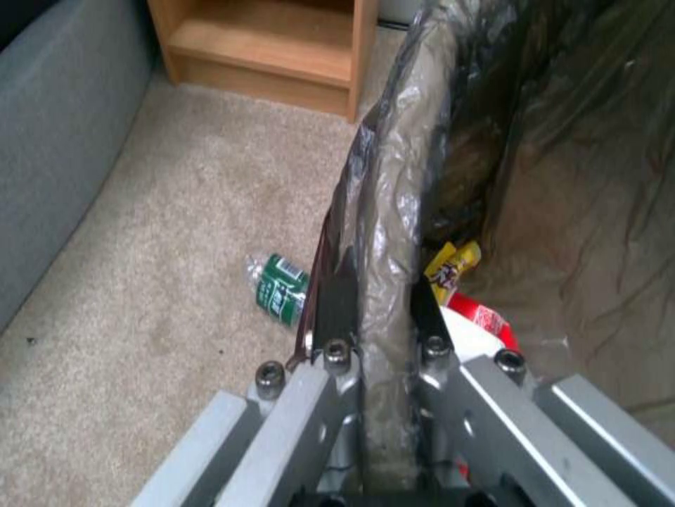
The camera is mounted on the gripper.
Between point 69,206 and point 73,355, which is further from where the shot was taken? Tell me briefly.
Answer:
It would be point 69,206.
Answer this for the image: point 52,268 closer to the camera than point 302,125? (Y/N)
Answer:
Y
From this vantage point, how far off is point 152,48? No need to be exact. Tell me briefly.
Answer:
Around 26 in.
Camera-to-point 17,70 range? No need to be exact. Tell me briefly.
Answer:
16 in or so.
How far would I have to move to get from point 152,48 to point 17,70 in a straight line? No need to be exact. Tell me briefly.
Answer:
Roughly 11 in.
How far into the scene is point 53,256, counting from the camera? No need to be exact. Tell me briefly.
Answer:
Point 53,256 sits about 19 in away.
